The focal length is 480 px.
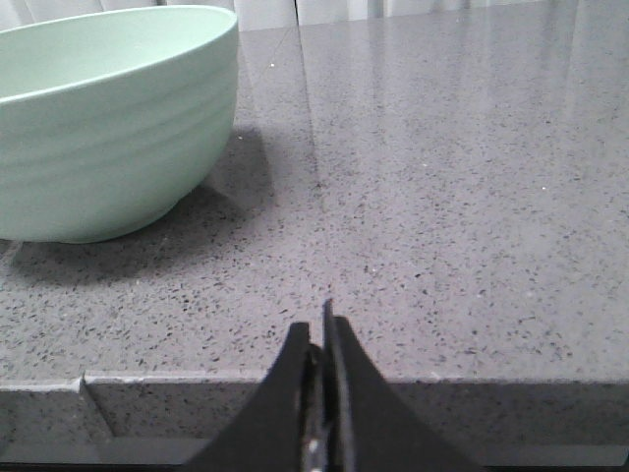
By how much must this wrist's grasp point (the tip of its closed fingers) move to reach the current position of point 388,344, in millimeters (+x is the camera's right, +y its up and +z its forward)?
(27, -15, 73)

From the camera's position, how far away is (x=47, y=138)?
190mm

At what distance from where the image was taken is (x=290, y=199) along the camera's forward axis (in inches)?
11.48

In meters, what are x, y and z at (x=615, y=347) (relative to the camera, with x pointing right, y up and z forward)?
(0.110, -0.044, 0.176)

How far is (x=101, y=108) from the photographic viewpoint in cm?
19.2

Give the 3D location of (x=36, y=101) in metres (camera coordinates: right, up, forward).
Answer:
(-0.101, 0.045, 0.179)

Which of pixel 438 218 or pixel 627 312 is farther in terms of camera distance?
pixel 438 218

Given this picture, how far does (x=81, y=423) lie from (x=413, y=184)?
20.8 cm

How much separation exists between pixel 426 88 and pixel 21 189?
0.332 m

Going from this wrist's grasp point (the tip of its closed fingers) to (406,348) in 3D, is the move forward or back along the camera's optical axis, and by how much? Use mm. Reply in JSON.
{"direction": "forward", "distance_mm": 70}

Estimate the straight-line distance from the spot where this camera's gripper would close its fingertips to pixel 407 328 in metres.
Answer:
0.086

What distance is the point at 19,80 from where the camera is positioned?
0.328 m

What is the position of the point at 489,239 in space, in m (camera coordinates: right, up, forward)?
(0.087, -0.007, 0.237)

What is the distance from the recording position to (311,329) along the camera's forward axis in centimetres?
10.6

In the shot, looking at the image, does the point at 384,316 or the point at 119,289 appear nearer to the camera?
the point at 384,316

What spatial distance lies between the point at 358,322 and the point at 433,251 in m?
0.059

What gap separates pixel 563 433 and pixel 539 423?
0.011 meters

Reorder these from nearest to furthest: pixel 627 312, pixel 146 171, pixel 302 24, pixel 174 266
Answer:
pixel 627 312, pixel 146 171, pixel 174 266, pixel 302 24

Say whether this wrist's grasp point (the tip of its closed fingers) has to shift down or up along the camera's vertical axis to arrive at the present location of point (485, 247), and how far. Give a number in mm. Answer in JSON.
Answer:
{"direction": "up", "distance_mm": 21}

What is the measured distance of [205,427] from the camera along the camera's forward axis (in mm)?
198

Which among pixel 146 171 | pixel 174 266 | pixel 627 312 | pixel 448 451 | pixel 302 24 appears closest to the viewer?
pixel 448 451

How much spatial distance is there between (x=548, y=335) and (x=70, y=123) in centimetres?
20.0

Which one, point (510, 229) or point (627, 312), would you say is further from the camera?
point (510, 229)

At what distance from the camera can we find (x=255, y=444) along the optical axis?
0.067m

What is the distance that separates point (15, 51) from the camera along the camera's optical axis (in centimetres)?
32.5

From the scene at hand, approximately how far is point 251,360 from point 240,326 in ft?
0.065

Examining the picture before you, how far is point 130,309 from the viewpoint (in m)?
0.224
